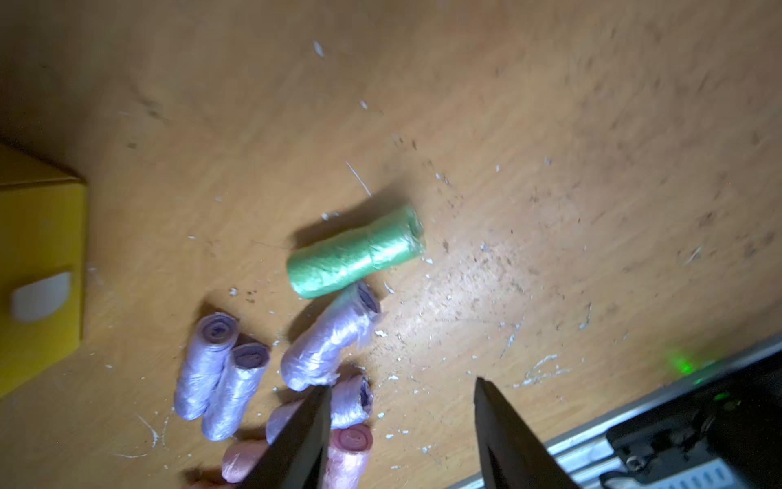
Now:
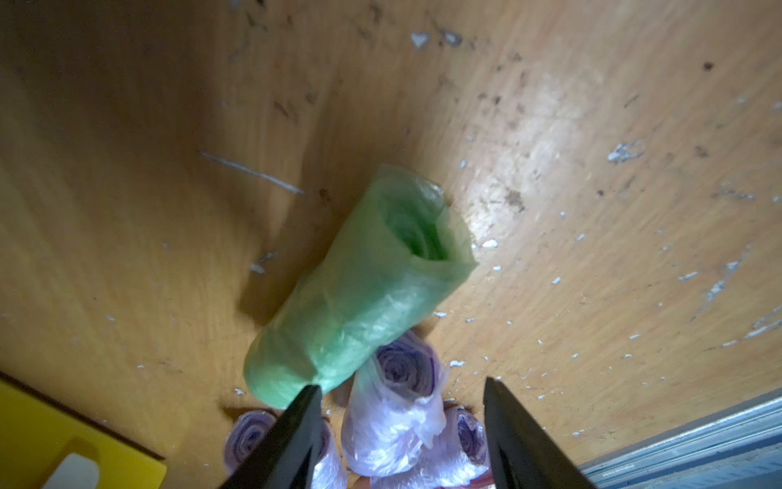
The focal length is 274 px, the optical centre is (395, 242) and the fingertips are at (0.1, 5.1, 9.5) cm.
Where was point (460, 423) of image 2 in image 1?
[362, 387]
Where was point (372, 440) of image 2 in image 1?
[324, 338]
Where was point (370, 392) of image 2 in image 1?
[347, 302]
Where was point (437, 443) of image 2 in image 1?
[343, 389]
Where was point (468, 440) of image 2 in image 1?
[363, 398]
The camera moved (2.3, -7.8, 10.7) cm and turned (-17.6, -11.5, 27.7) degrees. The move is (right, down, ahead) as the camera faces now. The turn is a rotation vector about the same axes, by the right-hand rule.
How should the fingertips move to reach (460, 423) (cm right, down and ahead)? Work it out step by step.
In image 1: (362, 387)
Lens distortion: small
Corrected for the turn = (362, 387) rotated by (17.6, 11.5, -27.7) degrees = (462, 282)
Shift in y = 282 - 423 = -141 px
Pixels from centre = 282 - 242 = 40 px
Depth = (focal length * move down - pixels from centre * move ahead) / shift = (274 * (-7.8) - 40 * 10.7) / (-141) = (-2137.2 - 428) / (-141) = -2565.2 / (-141) = 18.2 cm
Right of the camera ~ 4.3 cm
Down from the camera ~ 11.2 cm
Offset = (right, down, depth) - fingertips = (4.3, 11.2, 18.2) - (0.1, 5.1, 9.5) = (4.2, 6.1, 8.7) cm
Is that point where the fingertips would close? no
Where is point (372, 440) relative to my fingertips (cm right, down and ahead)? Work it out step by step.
In image 1: (324, 338)
Lens distortion: small
Corrected for the turn = (324, 338) rotated by (17.6, 11.5, -27.7) degrees = (411, 259)
Shift in y = 259 - 440 = -181 px
Pixels from centre = 259 - 242 = 17 px
Depth = (focal length * move down - pixels from centre * move ahead) / shift = (274 * (-7.8) - 17 * 10.7) / (-181) = (-2137.2 - 181.9) / (-181) = -2319.1 / (-181) = 12.8 cm
Right of the camera ~ -1.1 cm
Down from the camera ~ 8.6 cm
Offset = (right, down, depth) - fingertips = (-1.1, 8.6, 12.8) - (0.1, 5.1, 9.5) = (-1.2, 3.5, 3.3) cm
Is that point where the fingertips would close? no
